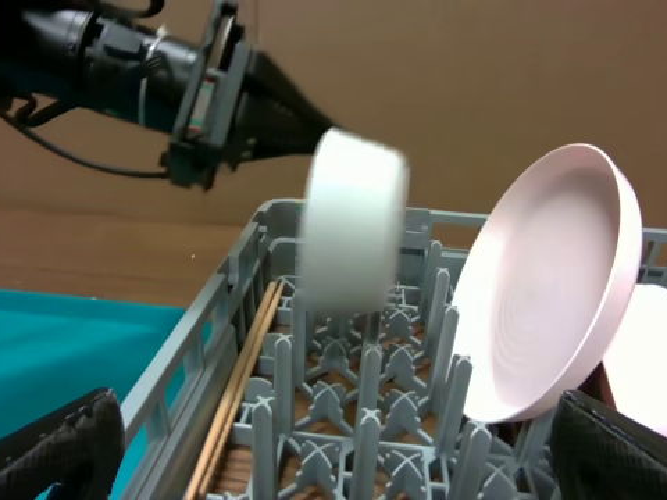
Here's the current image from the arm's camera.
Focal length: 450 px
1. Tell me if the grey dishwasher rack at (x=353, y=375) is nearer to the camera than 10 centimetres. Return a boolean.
False
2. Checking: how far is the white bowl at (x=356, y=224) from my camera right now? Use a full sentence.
From where the picture was taken, the white bowl at (x=356, y=224) is about 24.0 centimetres away.
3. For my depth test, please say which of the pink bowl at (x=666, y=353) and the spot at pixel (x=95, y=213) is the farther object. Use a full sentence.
Measured from the camera, the farther of the pink bowl at (x=666, y=353) and the spot at pixel (x=95, y=213) is the spot at pixel (x=95, y=213).
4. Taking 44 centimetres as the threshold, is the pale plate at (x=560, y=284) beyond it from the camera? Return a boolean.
False
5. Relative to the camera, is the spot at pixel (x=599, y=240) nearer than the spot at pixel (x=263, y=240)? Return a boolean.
True
